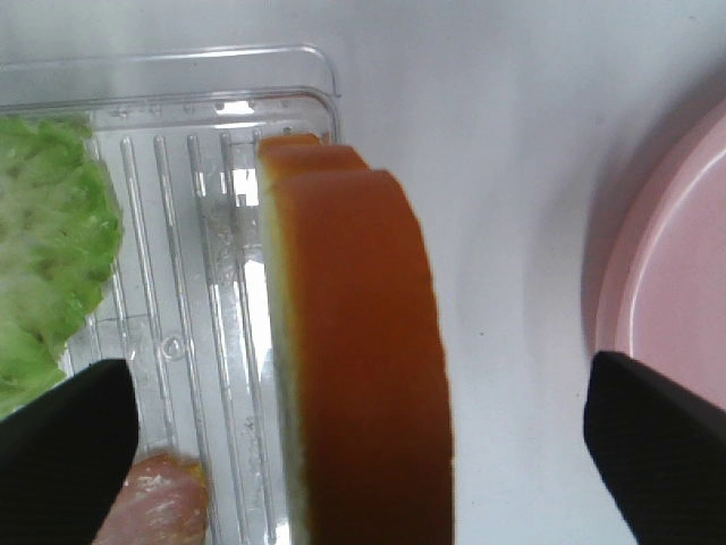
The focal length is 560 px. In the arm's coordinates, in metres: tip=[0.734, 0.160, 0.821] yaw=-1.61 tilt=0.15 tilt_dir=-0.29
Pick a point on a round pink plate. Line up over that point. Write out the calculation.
Round pink plate: at (661, 305)
Going straight down, the gripper lands at: (347, 278)
Gap right in the image ≈ 0.117 m
Gap up in the image ≈ -0.008 m
Image right, in the arm's axes = (cos(yaw), sin(yaw)) = (cos(-1.61), sin(-1.61)) = (-0.039, -0.999)
Image up, in the arm's axes = (-sin(yaw), cos(yaw)) = (0.999, -0.039)
Move = gap right * image right + gap up * image up = 0.117 * (-0.039, -0.999) + (-0.008) * (0.999, -0.039) = (-0.013, -0.117) m
New position = tip + move = (0.734, 0.160) + (-0.013, -0.117) = (0.721, 0.043) m
Length of the move = sqrt((-0.013)^2 + (-0.117)^2) = 0.118 m
Lined up to begin with (within 0.02 m)? 0.118 >= 0.02, so no
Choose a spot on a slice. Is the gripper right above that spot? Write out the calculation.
Slice: at (359, 352)
Going straight down, the gripper lands at: (347, 278)
Gap right in the image ≈ -0.004 m
Gap up in the image ≈ 0.029 m (as if seen from straight overhead; perspective puts the point's pixel below the landing spot)
Image right, in the arm's axes = (cos(yaw), sin(yaw)) = (cos(-1.61), sin(-1.61)) = (-0.039, -0.999)
Image up, in the arm's axes = (-sin(yaw), cos(yaw)) = (0.999, -0.039)
Move = gap right * image right + gap up * image up = -0.004 * (-0.039, -0.999) + 0.029 * (0.999, -0.039) = (0.029, 0.003) m
New position = tip + move = (0.734, 0.160) + (0.029, 0.003) = (0.763, 0.163) m
Length of the move = sqrt(0.029^2 + 0.003^2) = 0.029 m
Lined up (within 0.02 m)? 0.029 >= 0.02, so no
